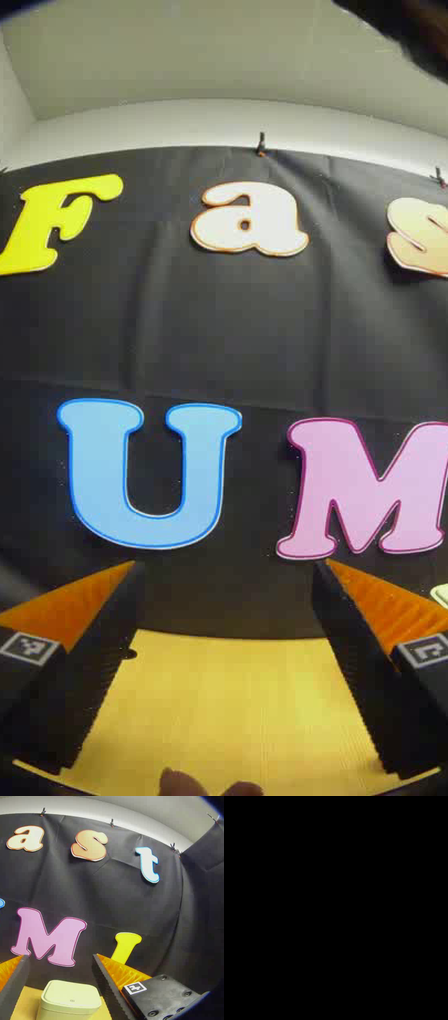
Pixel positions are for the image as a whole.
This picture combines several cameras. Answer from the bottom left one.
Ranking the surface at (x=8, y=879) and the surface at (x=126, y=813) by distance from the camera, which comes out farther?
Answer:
the surface at (x=126, y=813)
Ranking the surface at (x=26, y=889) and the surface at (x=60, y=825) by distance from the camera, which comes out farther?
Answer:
the surface at (x=60, y=825)
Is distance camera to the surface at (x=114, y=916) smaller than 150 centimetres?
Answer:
yes
